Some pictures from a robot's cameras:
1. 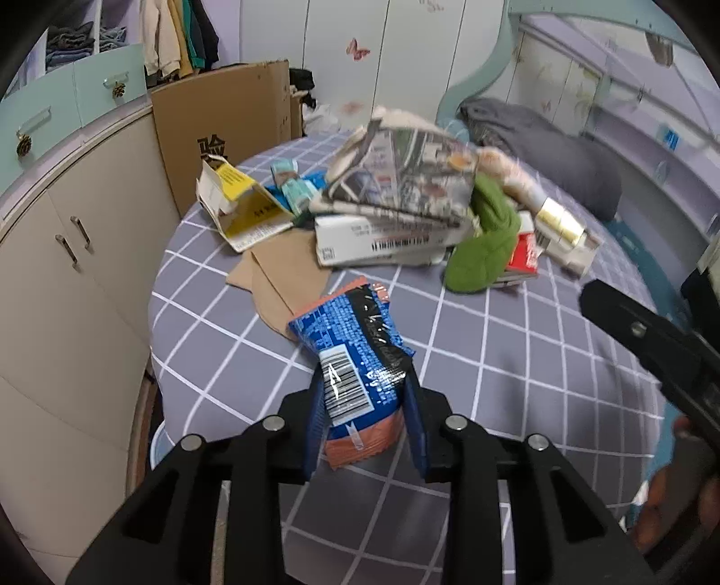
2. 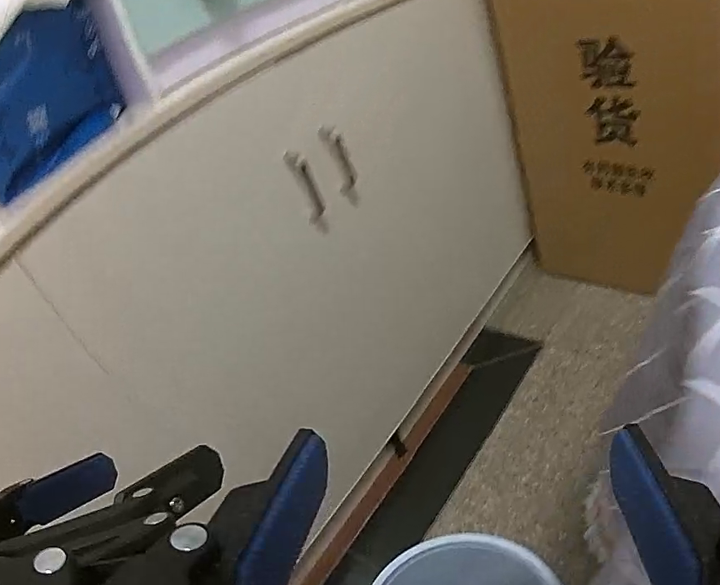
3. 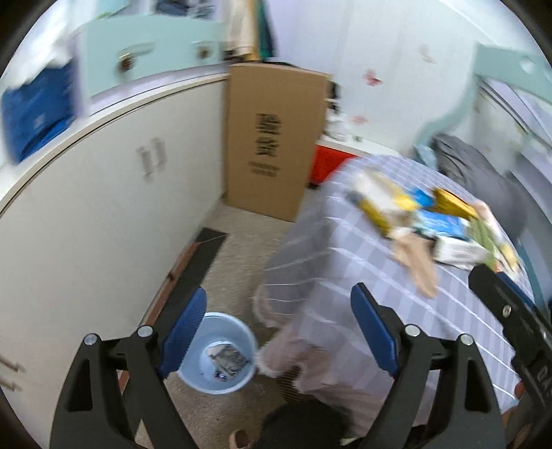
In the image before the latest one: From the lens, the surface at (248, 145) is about 599 millimetres away.
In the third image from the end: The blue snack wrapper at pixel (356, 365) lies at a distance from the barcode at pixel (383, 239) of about 94 millimetres.
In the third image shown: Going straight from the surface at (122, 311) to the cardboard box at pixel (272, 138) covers 945 millimetres.
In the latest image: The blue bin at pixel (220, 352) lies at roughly 674 millimetres from the camera.
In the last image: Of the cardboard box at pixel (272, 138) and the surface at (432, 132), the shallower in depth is the cardboard box at pixel (272, 138).
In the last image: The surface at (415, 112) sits 1148 millimetres from the camera.
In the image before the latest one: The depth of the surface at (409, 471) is 957 millimetres.
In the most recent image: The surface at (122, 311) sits 540 millimetres from the camera.
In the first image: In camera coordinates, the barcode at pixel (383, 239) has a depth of 175 millimetres.
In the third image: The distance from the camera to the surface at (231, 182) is 1153 millimetres.
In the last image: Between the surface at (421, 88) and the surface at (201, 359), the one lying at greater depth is the surface at (421, 88).
